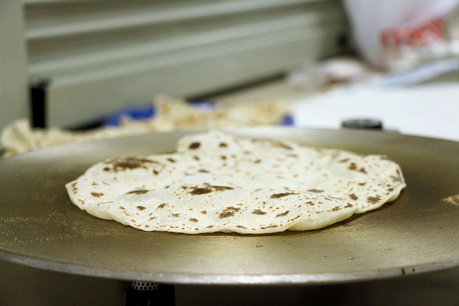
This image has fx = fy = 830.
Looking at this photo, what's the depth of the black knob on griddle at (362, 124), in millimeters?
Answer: It's 908 mm away.
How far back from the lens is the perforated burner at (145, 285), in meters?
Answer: Around 0.554 m.
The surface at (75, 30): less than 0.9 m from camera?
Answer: Nope
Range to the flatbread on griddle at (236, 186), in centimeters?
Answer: I'd say 69.6 cm.
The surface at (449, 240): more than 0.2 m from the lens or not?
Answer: Yep
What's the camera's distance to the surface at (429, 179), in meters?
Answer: That's 0.697 m.
